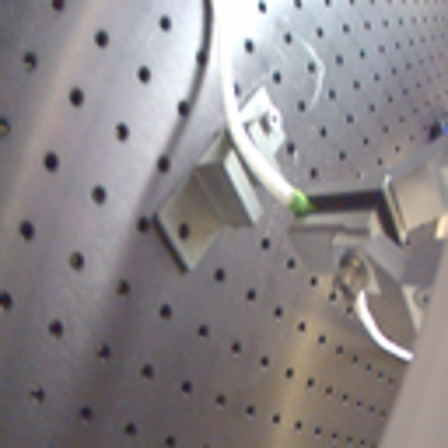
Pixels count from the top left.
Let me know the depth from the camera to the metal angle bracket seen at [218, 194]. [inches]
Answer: 7.2
